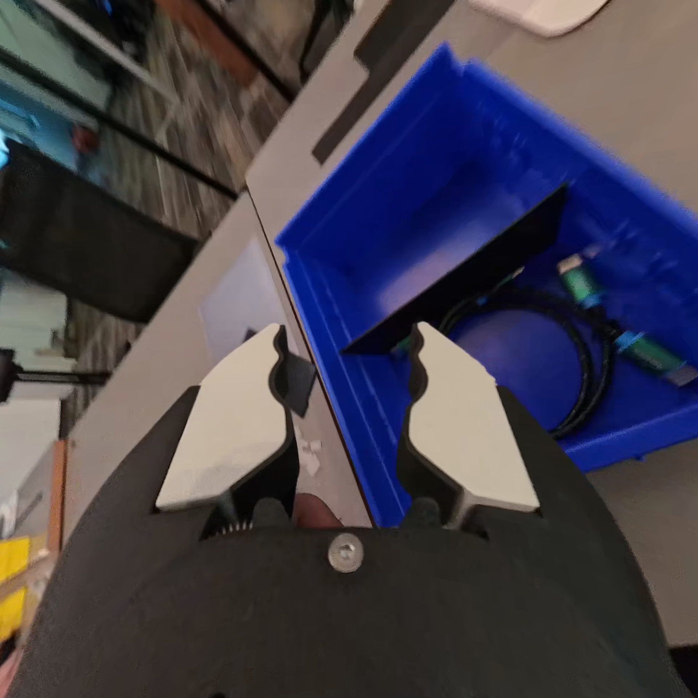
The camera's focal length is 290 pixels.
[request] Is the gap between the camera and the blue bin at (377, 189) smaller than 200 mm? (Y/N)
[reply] N
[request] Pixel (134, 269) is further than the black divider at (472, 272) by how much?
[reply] About 709 mm
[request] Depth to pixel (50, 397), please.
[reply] About 3894 mm
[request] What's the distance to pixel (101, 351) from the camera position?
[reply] About 3417 mm
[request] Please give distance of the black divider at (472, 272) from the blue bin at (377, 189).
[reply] About 134 mm
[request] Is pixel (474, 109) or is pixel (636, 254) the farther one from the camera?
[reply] Pixel (474, 109)
